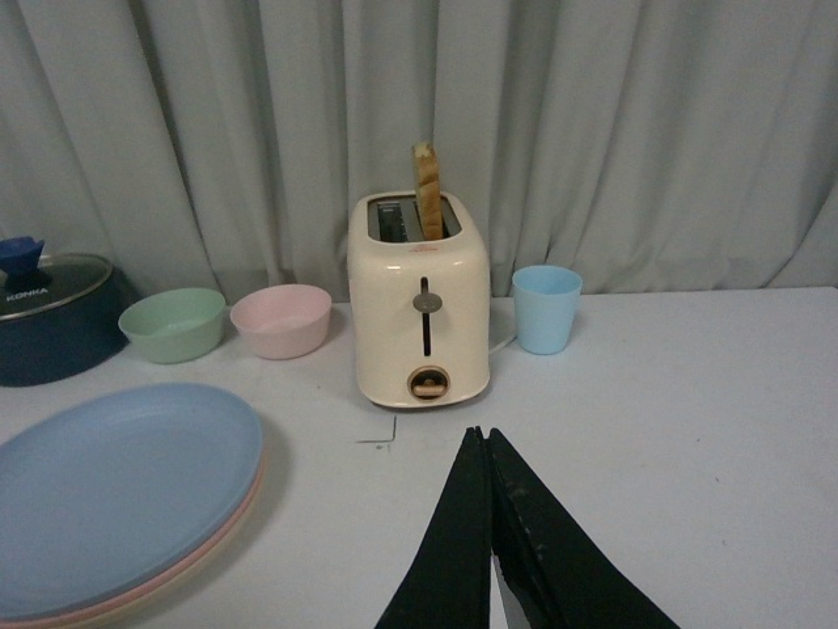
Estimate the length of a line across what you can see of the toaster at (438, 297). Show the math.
Real span ≈ 12.4 cm
Endpoints: (351, 303), (488, 294)
Span in the image = √((488 − 351)² + (303 − 294)²) = 137 px
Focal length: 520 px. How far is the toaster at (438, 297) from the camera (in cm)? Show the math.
Depth = focal length × real span ÷ span in the image = 520 × 12.4 ÷ 137 = 47.1 cm
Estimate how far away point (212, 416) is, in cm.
48.4
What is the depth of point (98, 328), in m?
0.59
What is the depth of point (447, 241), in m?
0.47
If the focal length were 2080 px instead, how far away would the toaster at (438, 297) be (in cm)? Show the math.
Depth = focal length × real span ÷ span in the image = 2080 × 12.4 ÷ 137 = 188.3 cm
